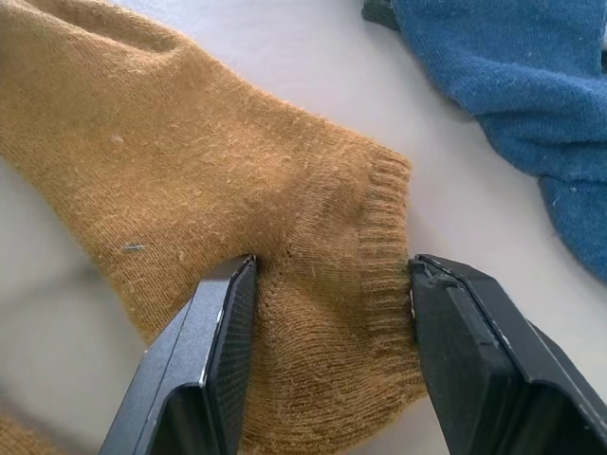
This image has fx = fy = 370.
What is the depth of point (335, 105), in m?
0.142
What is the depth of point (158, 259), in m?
0.095
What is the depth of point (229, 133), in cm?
11.5
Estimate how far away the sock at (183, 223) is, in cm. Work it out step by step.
Actual size ~ 7.5 cm
Endpoints: (114, 286), (306, 113)
Apparent size = sqrt((306 - 114)**2 + (286 - 113)**2) = 258 px
Distance = focal length * actual size / apparent size = 370 * 7.5 / 258 = 10.8 cm
